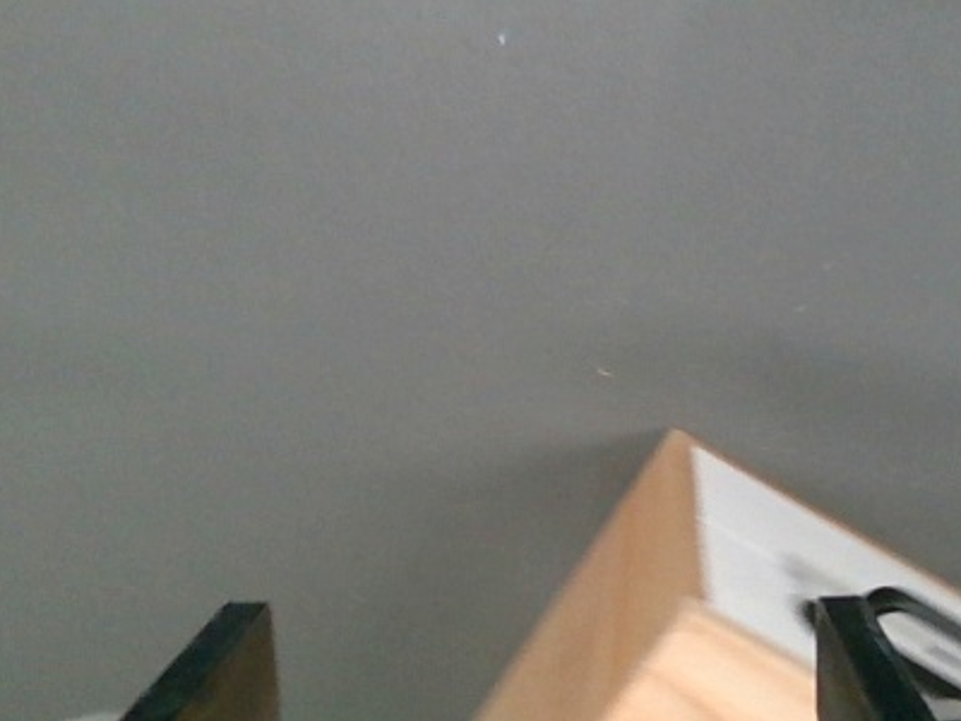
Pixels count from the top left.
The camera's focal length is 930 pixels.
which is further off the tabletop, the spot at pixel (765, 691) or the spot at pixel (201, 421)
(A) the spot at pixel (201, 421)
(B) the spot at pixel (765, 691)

(B) the spot at pixel (765, 691)

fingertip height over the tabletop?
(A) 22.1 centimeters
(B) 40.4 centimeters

(B) 40.4 centimeters

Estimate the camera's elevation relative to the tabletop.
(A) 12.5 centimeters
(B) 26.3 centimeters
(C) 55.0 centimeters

(C) 55.0 centimeters

